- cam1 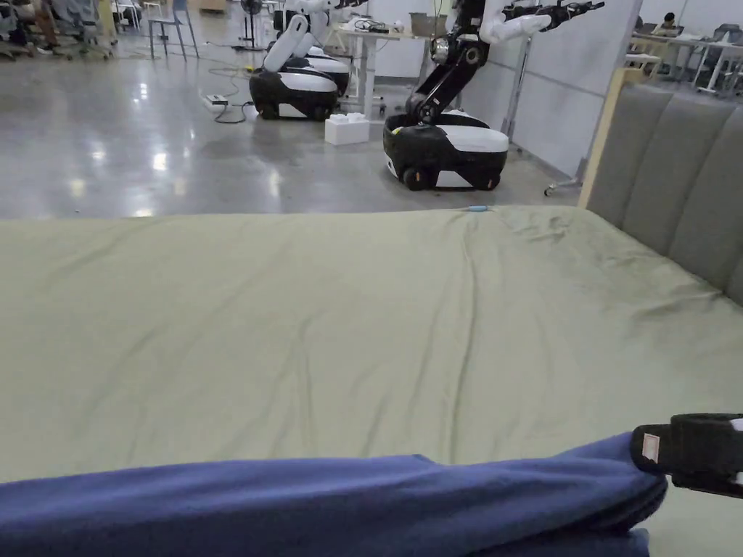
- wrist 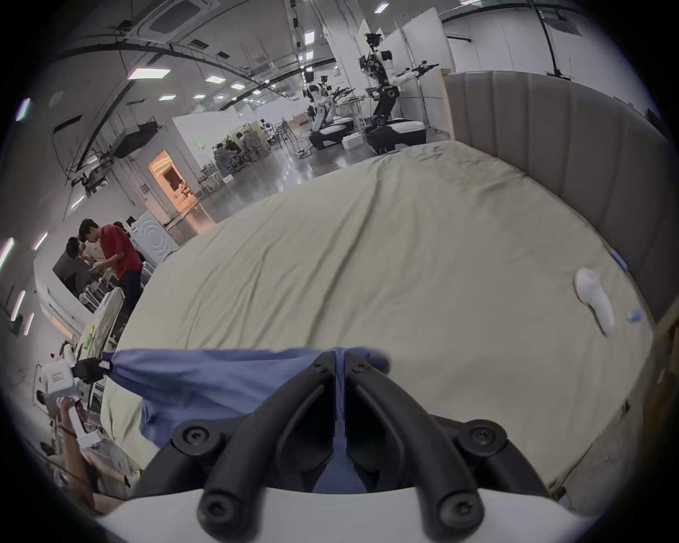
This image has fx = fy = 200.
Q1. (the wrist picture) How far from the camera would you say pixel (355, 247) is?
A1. approximately 44.3 cm

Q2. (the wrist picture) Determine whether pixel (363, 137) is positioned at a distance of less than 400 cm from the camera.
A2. yep

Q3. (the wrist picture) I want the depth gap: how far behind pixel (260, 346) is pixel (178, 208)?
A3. approximately 528.4 cm

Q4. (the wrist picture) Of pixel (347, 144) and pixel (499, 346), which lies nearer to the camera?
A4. pixel (499, 346)

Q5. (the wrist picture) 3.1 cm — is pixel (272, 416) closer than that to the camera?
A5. nope

